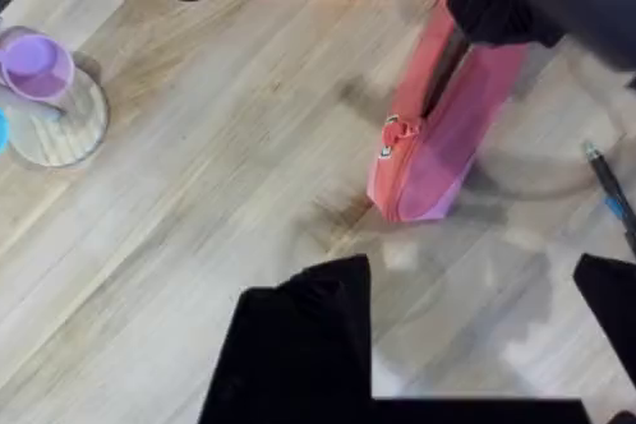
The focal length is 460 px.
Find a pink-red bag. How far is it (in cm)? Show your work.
Position in the image: (432, 139)
Endpoints: (393, 100), (481, 140)
Size in pixels = sqrt((481 - 393)^2 + (140 - 100)^2) = 97 px
Real size ≈ 7.8 cm
Depth = focal length * real size / size in pixels = 460 * 7.8 / 97 = 37.0 cm
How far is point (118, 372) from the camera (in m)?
0.45
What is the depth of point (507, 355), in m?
0.42
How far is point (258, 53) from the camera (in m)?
0.45
